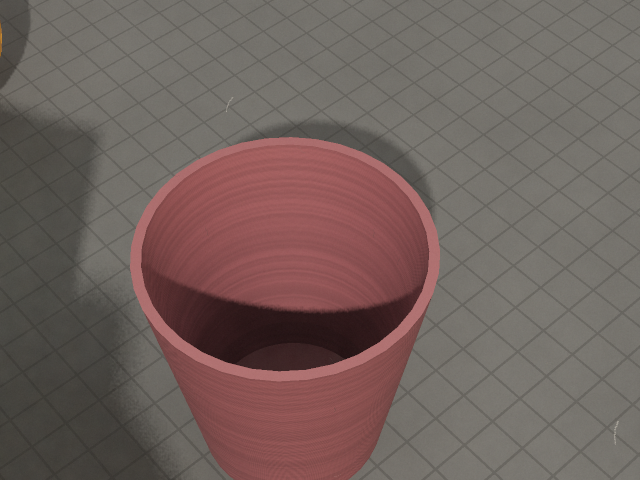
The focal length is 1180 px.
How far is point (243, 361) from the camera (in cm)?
40.5
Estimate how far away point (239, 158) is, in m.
0.350
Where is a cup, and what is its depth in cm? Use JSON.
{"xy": [286, 300], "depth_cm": 39.5}
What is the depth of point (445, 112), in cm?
48.5
